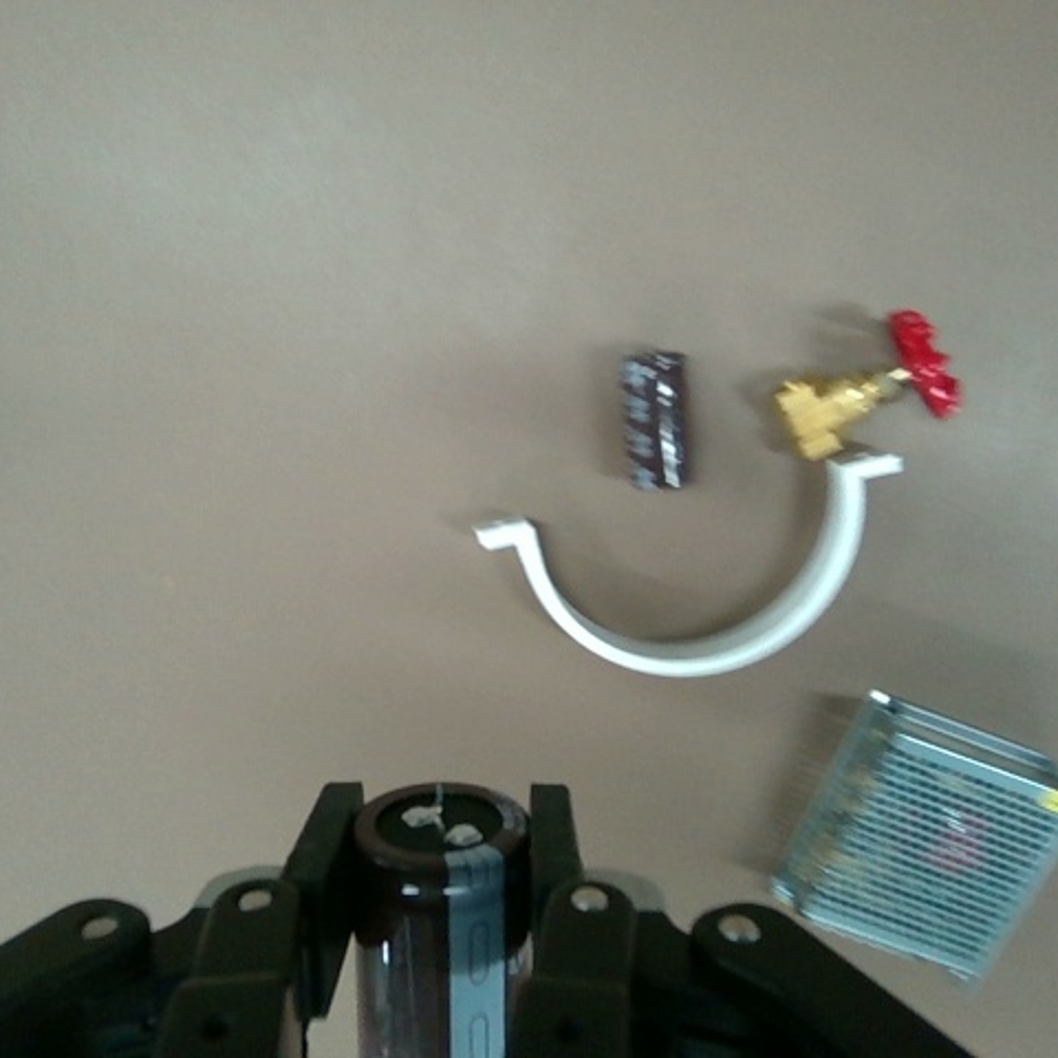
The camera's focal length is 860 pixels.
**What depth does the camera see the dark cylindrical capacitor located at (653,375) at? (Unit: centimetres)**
roughly 38 cm

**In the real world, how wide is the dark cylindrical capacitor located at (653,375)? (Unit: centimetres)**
roughly 3 cm

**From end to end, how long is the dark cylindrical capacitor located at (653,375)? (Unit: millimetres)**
roughly 62 mm

